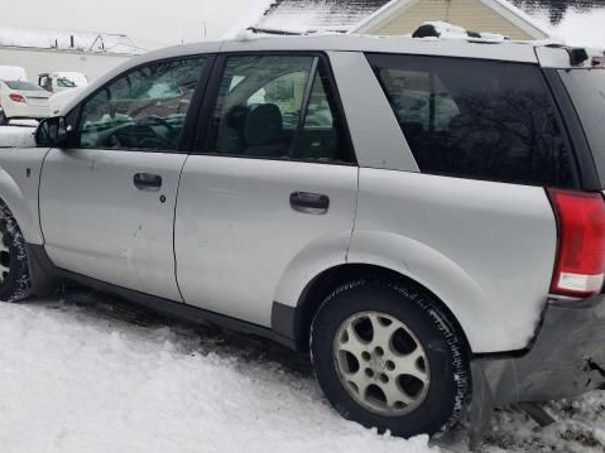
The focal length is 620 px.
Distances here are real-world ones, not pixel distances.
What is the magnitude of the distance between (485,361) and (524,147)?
850 millimetres

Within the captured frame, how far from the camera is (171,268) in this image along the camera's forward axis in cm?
329

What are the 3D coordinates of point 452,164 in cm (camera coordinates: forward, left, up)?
(246, -60, 25)

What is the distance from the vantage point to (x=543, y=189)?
7.45ft

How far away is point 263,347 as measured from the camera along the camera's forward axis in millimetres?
3691

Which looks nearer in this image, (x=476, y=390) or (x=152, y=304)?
(x=476, y=390)

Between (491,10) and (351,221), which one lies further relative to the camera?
(491,10)

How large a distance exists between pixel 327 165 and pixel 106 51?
48832 mm

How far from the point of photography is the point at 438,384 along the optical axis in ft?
8.36

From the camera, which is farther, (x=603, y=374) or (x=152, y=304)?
(x=152, y=304)

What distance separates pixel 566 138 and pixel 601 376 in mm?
966

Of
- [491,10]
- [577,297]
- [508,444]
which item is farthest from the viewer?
[491,10]

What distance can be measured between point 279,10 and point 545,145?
23.0m

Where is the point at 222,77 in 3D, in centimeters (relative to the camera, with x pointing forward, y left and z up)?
(316, 41, 76)

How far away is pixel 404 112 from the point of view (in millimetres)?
2604

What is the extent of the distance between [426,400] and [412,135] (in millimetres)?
1113

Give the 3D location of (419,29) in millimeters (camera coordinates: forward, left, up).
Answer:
(2869, -548, 920)

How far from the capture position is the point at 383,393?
108 inches

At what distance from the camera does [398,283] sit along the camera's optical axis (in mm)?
2606

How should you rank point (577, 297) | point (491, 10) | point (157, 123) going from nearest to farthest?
point (577, 297) < point (157, 123) < point (491, 10)

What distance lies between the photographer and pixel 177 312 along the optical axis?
11.3ft

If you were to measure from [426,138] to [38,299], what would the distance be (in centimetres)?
300

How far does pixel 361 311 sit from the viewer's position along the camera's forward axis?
2.68 metres
